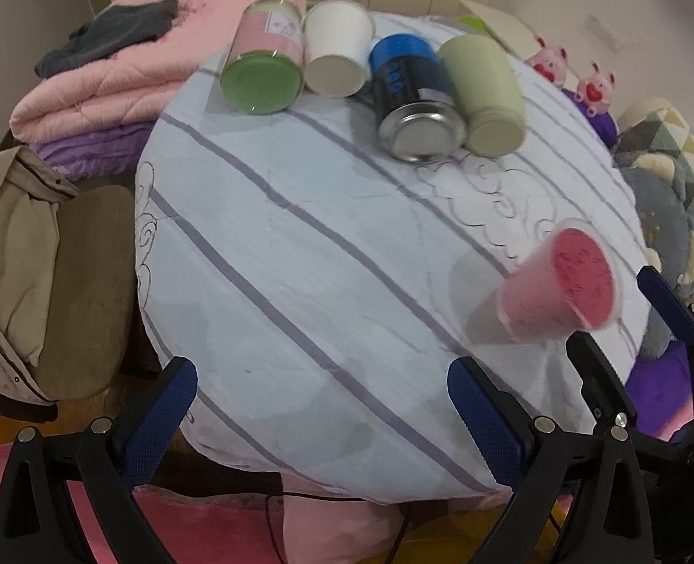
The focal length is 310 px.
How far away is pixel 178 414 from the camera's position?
8.6 centimetres

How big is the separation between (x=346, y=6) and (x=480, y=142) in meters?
0.18

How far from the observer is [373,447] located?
155 mm

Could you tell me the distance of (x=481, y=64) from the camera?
0.650ft

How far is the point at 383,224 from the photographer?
202mm

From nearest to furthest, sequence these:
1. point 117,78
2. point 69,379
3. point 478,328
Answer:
point 478,328 < point 69,379 < point 117,78

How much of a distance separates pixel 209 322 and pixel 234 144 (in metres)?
0.14

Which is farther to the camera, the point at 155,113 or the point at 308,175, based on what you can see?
the point at 155,113

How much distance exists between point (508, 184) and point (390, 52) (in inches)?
5.86

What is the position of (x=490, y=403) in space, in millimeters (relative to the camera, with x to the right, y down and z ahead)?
(44, 37, 81)

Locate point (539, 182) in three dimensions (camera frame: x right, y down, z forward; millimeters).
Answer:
(183, -90, 238)

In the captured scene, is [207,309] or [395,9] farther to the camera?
[395,9]

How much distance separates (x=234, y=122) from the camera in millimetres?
222

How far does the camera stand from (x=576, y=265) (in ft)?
0.42

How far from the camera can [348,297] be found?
7.14 inches

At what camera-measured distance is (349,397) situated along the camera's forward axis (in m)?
0.16

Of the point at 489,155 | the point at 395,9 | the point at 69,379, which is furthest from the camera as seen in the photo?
the point at 395,9

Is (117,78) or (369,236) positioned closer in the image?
(369,236)

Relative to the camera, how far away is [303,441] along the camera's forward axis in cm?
15.3

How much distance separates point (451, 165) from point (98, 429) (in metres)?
0.27

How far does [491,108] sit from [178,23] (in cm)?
91.5

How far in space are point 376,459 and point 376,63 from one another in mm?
287

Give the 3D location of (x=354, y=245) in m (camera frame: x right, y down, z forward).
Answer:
(0.004, -0.023, 0.194)
